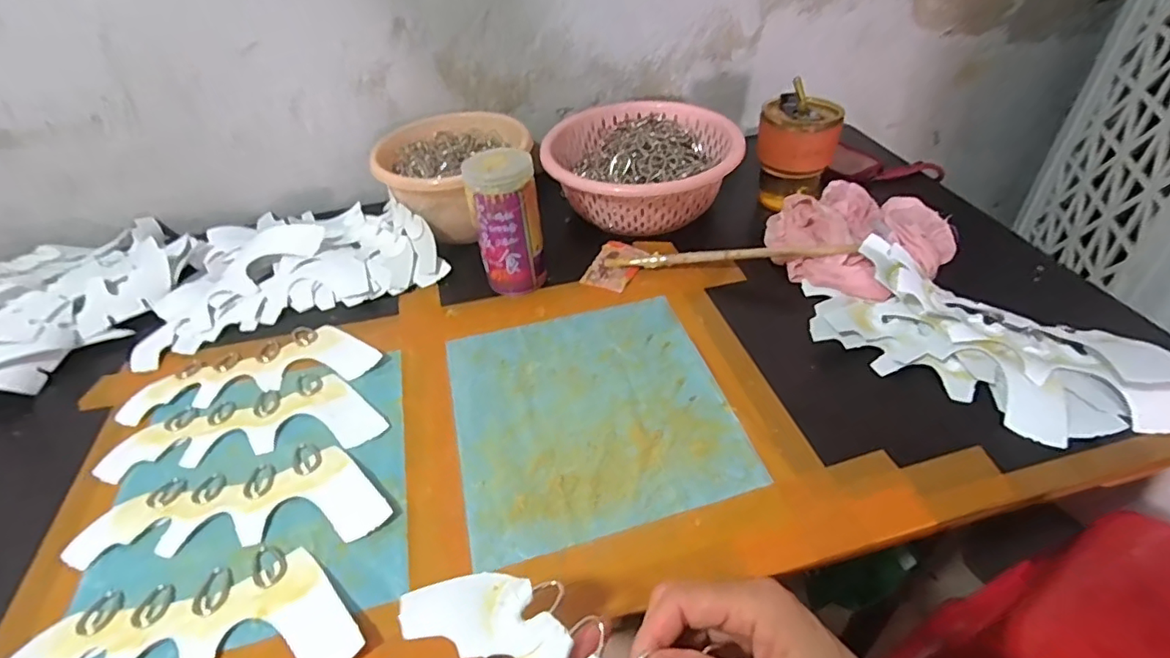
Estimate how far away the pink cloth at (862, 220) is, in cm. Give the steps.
Endpoints: (768, 217), (951, 260)
Real size ≈ 19.9 cm
Size in pixels = √((951 - 768)² + (260 - 217)²) = 188 px
Focal length ≈ 570 px
Distance from the camera = focal length · real size / size in pixels = 570 · 19.9 / 188 = 60.3 cm
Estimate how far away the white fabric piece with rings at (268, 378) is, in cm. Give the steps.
Endpoints: (119, 407), (380, 351)
Real size ≈ 25.1 cm
Size in pixels = √((380 - 119)² + (407 - 351)²) = 267 px
Distance from the camera = focal length · real size / size in pixels = 570 · 25.1 / 267 = 53.6 cm
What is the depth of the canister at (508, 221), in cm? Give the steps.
Endpoints: (494, 148), (515, 295)
Real size ≈ 15.1 cm
Size in pixels = √((515 - 494)² + (295 - 148)²) = 148 px
Distance from the camera = focal length · real size / size in pixels = 570 · 15.1 / 148 = 58.2 cm
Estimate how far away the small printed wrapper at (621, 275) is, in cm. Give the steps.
Endpoints: (579, 282), (649, 253)
Real size ≈ 8.3 cm
Size in pixels = √((649 - 579)² + (282 - 253)²) = 76 px
Distance from the camera = focal length · real size / size in pixels = 570 · 8.3 / 76 = 62.2 cm
